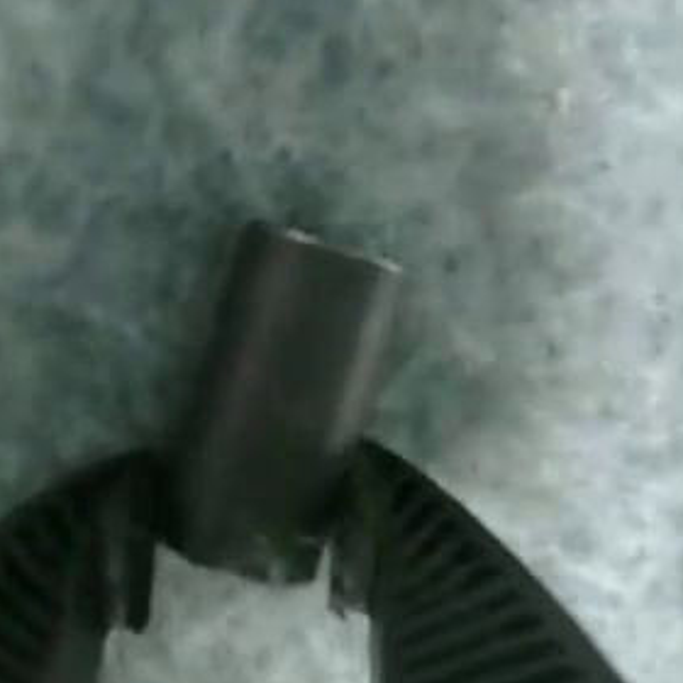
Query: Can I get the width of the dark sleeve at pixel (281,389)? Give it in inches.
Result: 0.6 in
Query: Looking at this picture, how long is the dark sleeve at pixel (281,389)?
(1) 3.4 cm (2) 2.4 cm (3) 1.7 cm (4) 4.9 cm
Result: (1)
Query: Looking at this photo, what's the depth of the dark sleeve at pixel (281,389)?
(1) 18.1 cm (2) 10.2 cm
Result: (2)
